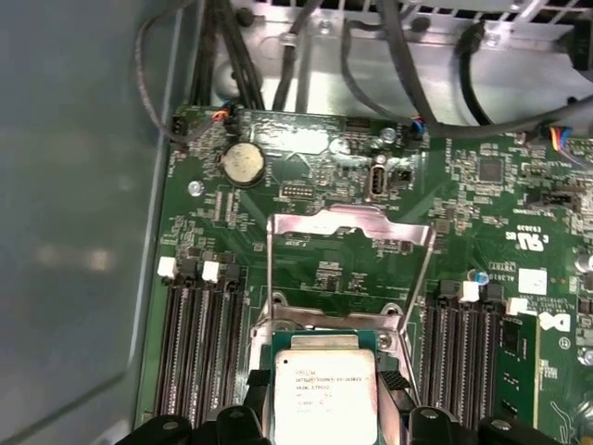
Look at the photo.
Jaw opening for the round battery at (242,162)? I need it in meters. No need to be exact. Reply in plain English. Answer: The true width of the round battery at (242,162) is 0.02 m.
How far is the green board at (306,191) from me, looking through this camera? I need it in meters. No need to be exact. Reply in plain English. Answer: From the lens, the green board at (306,191) is about 0.18 m away.
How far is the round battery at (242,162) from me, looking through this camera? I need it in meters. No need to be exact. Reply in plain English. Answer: From the lens, the round battery at (242,162) is about 0.18 m away.
